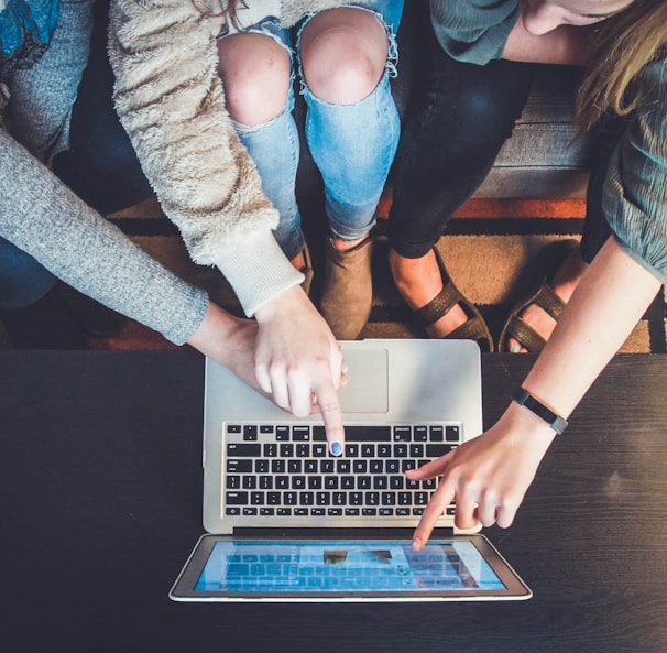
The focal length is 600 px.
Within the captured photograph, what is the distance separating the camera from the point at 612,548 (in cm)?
70

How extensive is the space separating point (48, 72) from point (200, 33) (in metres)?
0.27

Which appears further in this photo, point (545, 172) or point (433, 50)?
point (545, 172)

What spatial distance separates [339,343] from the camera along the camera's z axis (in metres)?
0.76

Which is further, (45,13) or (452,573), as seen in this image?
(45,13)

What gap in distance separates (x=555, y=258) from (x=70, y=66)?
3.27 ft

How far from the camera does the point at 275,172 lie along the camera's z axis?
87 cm

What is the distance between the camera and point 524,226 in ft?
4.34

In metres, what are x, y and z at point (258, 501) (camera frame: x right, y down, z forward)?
(-0.09, 0.21, 0.71)

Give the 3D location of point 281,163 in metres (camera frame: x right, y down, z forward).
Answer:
(-0.08, -0.24, 0.87)

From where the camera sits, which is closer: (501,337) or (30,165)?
(30,165)

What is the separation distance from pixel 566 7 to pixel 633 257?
0.30 m

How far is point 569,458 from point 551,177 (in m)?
0.60

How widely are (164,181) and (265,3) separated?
308mm

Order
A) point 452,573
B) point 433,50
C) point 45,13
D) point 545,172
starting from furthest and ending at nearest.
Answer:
point 545,172
point 433,50
point 45,13
point 452,573

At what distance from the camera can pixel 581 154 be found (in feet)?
3.43

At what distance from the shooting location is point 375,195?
96 cm

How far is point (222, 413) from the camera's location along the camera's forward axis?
72 cm

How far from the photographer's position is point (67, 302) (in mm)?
1243

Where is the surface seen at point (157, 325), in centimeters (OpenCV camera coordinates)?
(-21, 0, 72)

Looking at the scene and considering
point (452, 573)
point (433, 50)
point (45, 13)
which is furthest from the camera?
point (433, 50)

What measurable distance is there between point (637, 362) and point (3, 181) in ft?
2.52

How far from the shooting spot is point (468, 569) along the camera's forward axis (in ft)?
2.13
